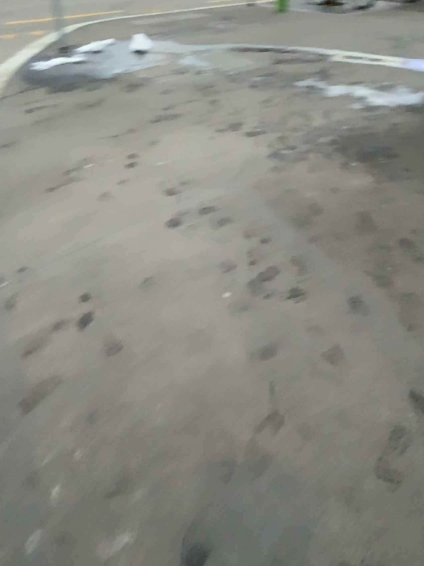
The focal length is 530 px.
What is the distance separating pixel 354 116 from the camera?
4333 millimetres

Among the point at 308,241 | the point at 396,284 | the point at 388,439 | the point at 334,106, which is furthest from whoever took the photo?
the point at 334,106

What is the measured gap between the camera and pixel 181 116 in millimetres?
4348

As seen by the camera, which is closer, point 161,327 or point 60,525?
point 60,525

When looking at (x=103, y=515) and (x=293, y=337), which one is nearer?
(x=103, y=515)

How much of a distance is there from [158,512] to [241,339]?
75 centimetres

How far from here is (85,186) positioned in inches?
126

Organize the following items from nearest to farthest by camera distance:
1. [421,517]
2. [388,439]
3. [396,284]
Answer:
[421,517] < [388,439] < [396,284]

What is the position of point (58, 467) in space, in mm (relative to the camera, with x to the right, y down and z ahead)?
(-453, 543, 1574)

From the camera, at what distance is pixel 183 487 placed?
4.97 feet

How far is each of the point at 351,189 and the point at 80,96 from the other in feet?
9.50

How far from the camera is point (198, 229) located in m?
2.74

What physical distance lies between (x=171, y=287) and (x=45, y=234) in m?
0.84

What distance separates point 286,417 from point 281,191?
1720mm

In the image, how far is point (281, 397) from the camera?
5.87 feet

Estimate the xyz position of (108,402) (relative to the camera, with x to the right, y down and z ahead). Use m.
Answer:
(-0.35, 0.40, 1.78)

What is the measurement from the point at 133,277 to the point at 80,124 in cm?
231

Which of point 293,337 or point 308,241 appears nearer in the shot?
point 293,337

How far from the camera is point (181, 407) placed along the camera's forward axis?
176 centimetres

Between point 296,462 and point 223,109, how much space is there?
358cm

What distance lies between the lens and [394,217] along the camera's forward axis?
285 cm

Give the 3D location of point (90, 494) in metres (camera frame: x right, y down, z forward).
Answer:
(-0.34, 0.59, 1.50)

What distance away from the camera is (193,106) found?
4.59m
